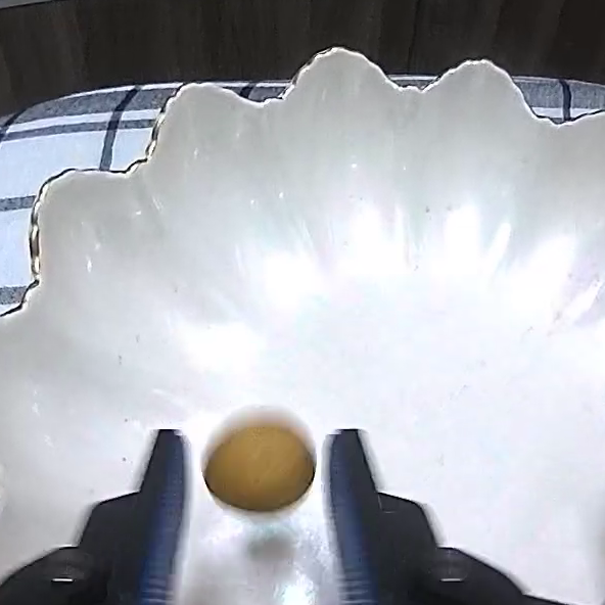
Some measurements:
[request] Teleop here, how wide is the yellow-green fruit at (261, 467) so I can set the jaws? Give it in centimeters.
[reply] 2.0 cm
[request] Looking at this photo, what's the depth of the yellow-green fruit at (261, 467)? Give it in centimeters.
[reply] 10.9 cm
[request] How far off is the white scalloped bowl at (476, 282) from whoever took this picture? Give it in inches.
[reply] 9.6 in
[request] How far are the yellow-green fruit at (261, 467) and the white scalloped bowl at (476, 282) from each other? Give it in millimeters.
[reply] 165 mm
